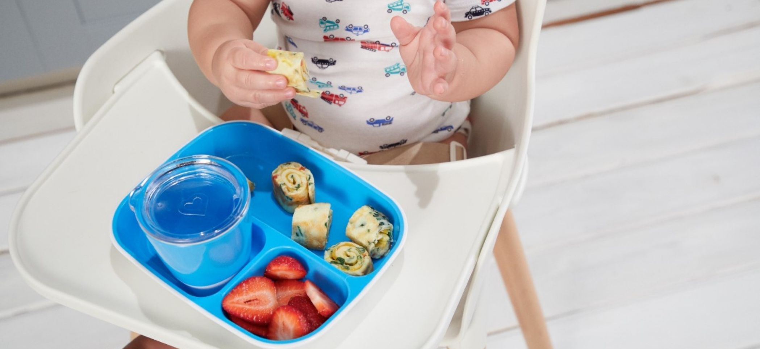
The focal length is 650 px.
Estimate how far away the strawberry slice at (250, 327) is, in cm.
52.2
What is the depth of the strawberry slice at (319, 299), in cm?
52.0
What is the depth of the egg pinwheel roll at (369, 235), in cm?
54.4
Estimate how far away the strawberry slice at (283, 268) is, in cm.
54.2
